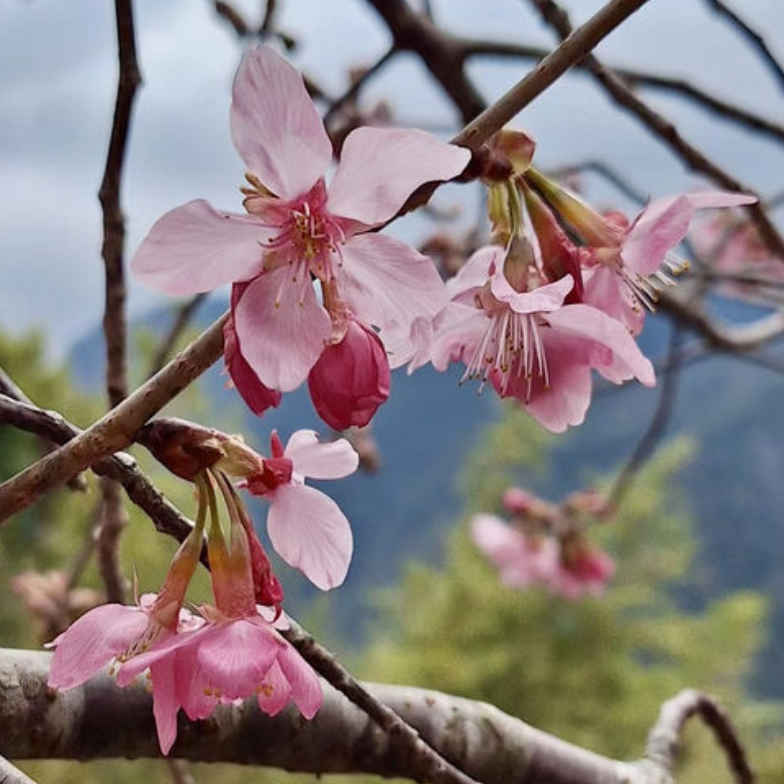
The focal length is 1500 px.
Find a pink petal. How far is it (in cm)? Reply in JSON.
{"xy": [277, 125], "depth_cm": 15.9}
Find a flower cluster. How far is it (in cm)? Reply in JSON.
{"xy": [308, 251], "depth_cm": 16.4}
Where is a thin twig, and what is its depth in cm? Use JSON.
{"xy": [28, 480], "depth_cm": 16.2}
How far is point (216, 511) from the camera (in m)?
0.176
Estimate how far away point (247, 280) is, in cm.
16.1
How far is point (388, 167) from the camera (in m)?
0.160
